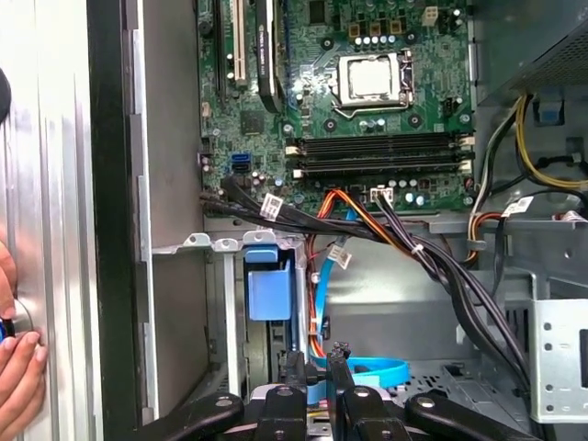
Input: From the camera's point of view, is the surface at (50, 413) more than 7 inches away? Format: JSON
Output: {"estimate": true}
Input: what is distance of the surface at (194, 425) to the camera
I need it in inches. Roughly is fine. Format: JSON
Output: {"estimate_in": 4}
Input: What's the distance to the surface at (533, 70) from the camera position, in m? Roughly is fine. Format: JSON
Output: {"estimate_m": 0.25}
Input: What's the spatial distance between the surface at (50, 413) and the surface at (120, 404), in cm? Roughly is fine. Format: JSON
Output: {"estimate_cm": 27}
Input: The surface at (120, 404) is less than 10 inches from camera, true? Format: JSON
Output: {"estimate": true}
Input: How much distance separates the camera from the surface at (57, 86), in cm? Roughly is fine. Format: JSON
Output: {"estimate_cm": 37}
